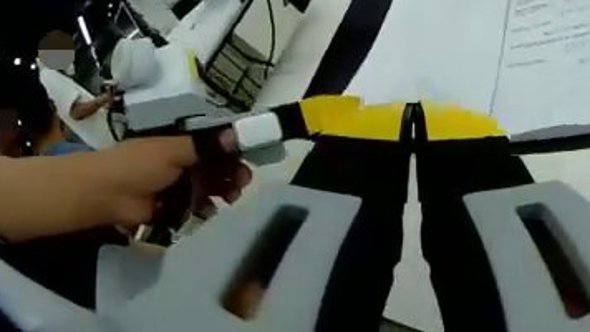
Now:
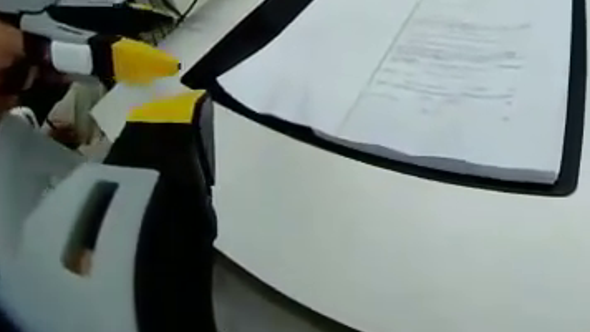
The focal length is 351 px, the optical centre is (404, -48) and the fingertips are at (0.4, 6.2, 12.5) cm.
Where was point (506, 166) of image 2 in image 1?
out of view
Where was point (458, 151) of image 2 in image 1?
out of view
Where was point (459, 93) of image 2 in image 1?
out of view
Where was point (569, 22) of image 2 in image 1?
out of view
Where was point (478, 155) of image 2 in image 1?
out of view
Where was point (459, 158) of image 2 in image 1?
out of view
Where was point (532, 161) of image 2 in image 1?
out of view
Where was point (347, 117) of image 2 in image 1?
[492, 104]
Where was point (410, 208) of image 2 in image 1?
out of view
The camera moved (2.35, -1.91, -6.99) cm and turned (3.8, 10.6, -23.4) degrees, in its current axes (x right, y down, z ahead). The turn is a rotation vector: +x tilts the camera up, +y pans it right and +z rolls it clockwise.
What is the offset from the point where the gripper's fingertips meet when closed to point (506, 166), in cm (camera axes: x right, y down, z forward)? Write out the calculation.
In image 1: out of view, so can't triangulate
Estimated depth ≈ 20.4 cm
Right of the camera ≈ 7.1 cm
Down from the camera ≈ 14.9 cm
Offset = (right, down, depth) − fingertips = (7.1, 14.9, 20.4) − (0.4, 6.2, 12.5) = (6.7, 8.7, 7.9) cm
Between the fingers? no
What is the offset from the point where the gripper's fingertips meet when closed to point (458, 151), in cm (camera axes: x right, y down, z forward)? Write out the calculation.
In image 1: out of view, so can't triangulate
Estimated depth ≈ 22.8 cm
Right of the camera ≈ 4.0 cm
Down from the camera ≈ 14.8 cm
Offset = (right, down, depth) − fingertips = (4.0, 14.8, 22.8) − (0.4, 6.2, 12.5) = (3.6, 8.6, 10.3) cm
Between the fingers? no
